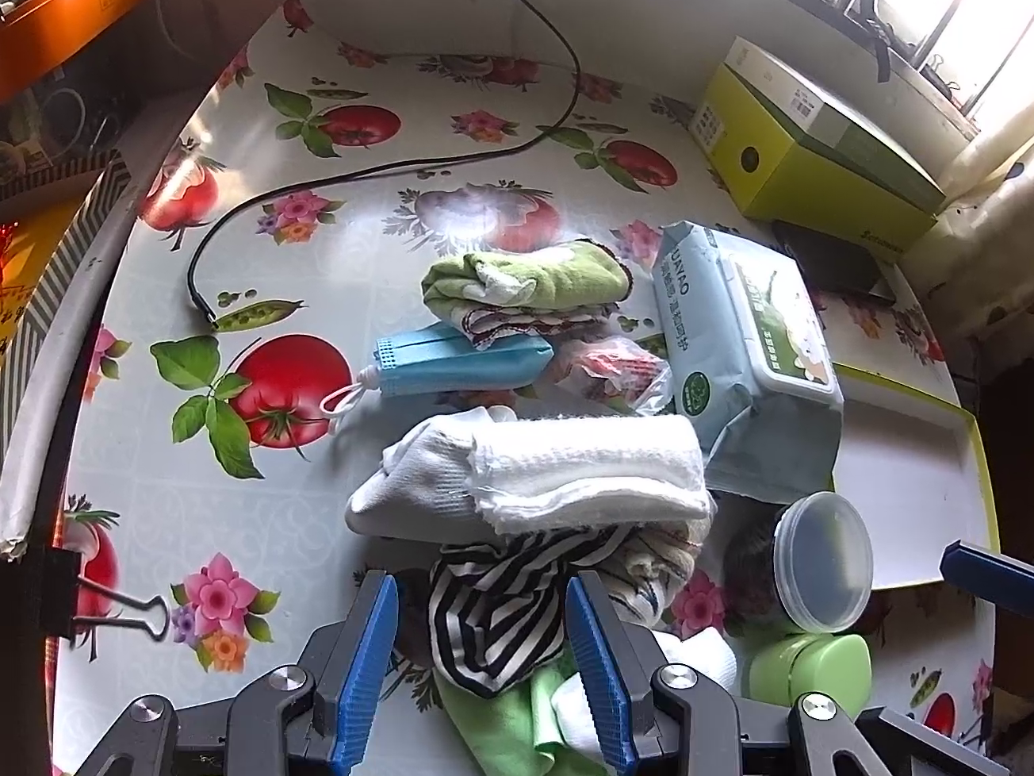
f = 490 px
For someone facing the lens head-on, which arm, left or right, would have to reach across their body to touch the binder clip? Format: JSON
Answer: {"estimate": "left"}
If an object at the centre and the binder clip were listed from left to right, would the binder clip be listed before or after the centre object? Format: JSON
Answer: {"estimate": "before"}
